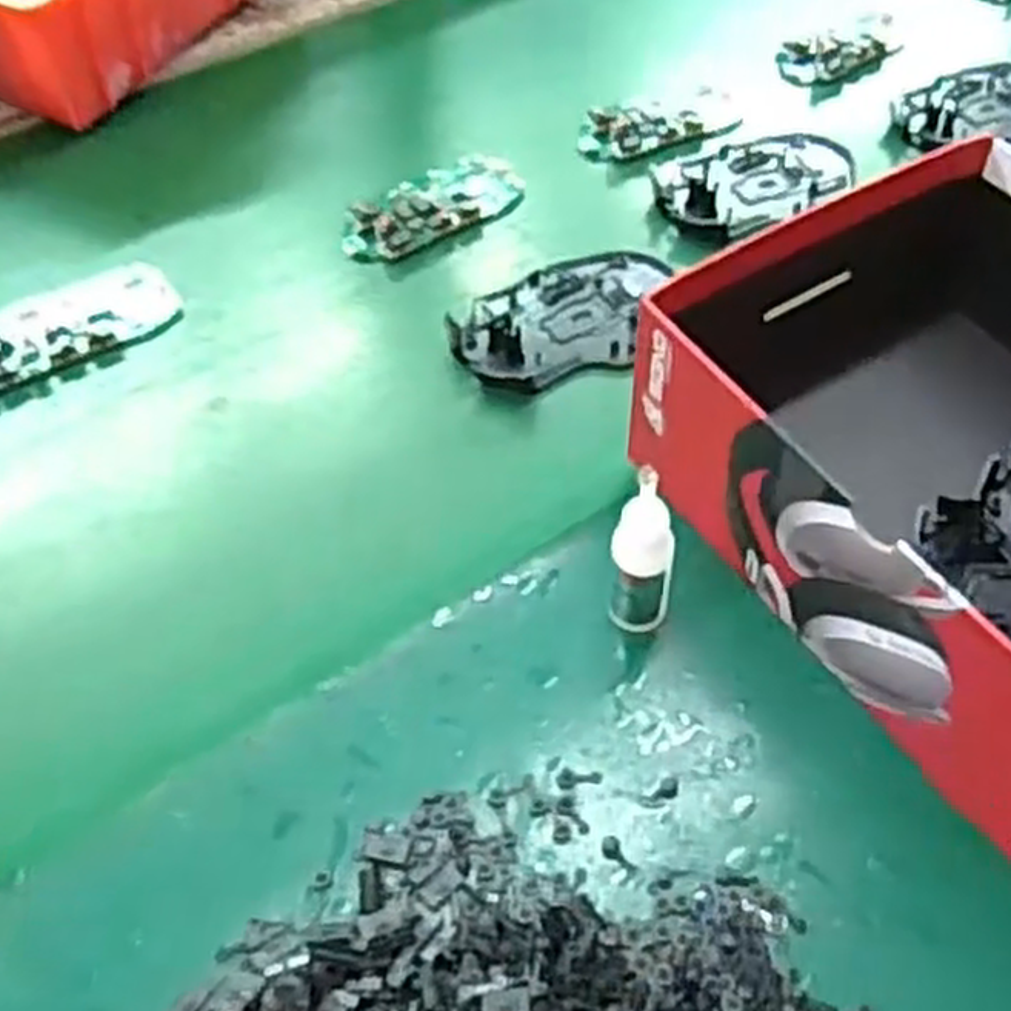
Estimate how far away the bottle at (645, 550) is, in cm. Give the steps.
Endpoints: (641, 467), (641, 634)
Actual size ~ 5.9 cm
Apparent size = 634 - 467 = 167 px
Focal length ~ 1170 px
Distance = focal length * actual size / apparent size = 1170 * 5.9 / 167 = 41.3 cm
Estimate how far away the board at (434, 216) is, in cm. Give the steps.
Endpoints: (341, 247), (516, 172)
Actual size ~ 9.7 cm
Apparent size = sqrt((516 - 341)**2 + (247 - 172)**2) = 190 px
Distance = focal length * actual size / apparent size = 1170 * 9.7 / 190 = 59.7 cm
